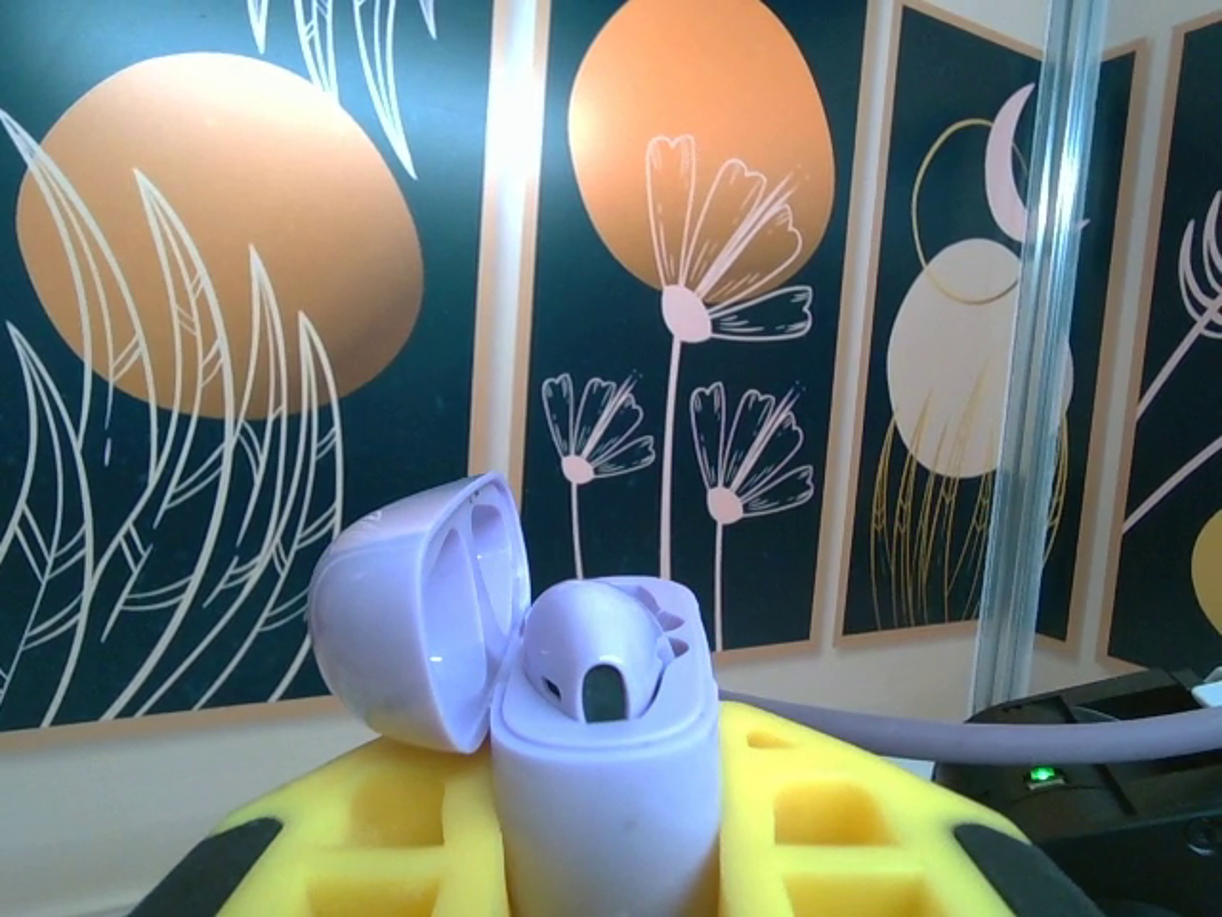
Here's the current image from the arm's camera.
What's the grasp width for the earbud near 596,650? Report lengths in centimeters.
1.4 cm
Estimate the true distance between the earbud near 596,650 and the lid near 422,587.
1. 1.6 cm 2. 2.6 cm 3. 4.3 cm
1
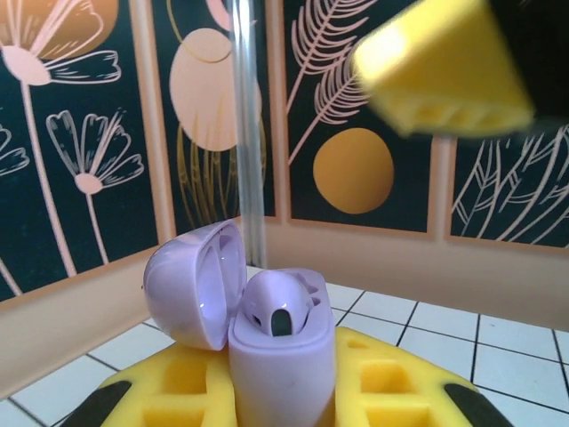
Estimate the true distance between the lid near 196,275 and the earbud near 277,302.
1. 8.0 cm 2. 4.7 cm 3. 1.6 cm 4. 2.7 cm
3
